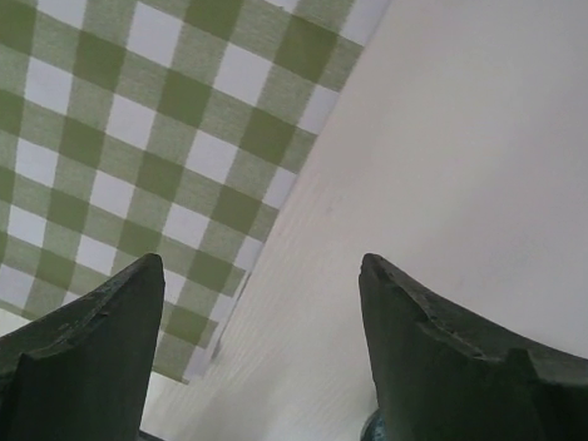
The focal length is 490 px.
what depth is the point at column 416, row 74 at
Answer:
Around 24.0 centimeters.
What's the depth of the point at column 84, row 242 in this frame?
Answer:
Roughly 31.0 centimeters from the viewpoint.
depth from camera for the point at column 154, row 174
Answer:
Maybe 28.1 centimeters.
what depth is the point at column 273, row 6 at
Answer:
It's 22.9 centimeters away.
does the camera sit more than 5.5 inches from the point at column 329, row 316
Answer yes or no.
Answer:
yes
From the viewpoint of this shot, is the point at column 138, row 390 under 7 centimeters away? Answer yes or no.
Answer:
no
